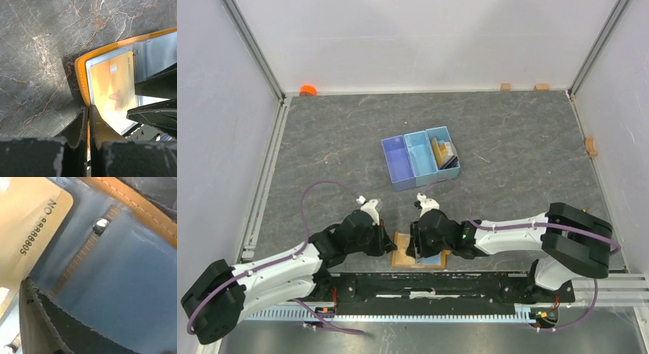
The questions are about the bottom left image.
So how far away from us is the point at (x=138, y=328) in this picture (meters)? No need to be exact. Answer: roughly 0.13 meters
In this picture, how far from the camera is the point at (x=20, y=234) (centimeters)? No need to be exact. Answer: roughly 14 centimeters
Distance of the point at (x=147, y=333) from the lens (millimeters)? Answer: roughly 132 millimeters
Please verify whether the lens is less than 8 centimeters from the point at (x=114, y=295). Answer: no
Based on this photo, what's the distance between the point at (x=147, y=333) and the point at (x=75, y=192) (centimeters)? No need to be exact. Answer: roughly 5 centimeters
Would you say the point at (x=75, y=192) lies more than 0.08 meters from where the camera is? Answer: yes
